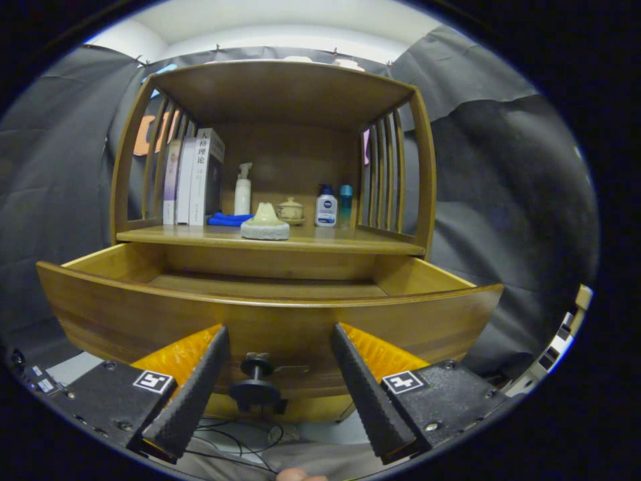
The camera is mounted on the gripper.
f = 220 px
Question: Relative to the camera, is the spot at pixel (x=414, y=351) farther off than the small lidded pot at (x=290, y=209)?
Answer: No.

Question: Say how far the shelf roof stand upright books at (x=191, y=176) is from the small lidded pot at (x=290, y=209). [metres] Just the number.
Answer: 0.268

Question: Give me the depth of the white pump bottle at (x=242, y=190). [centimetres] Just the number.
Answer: 54.9

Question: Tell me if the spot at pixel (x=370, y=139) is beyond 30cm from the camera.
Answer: Yes.

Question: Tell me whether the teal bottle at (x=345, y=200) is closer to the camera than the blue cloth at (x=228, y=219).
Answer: No.

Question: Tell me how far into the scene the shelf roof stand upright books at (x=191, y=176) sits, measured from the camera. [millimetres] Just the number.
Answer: 403

